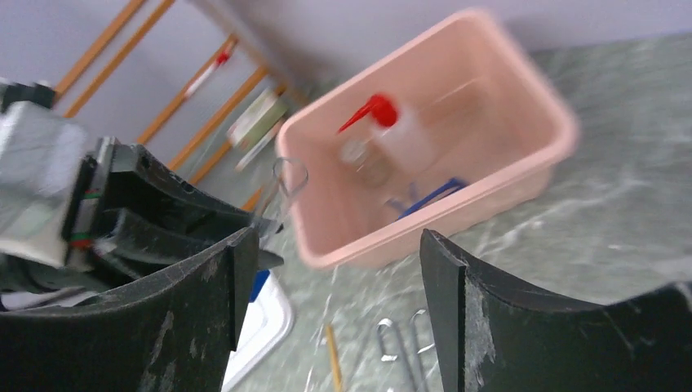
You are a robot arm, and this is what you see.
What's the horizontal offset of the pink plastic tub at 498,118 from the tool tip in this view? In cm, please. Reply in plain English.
Best guess: 19.8 centimeters to the right.

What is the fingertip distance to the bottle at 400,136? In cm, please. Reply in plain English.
30.1 centimeters from the fingertips.

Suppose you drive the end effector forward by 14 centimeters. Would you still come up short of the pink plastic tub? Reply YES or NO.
YES

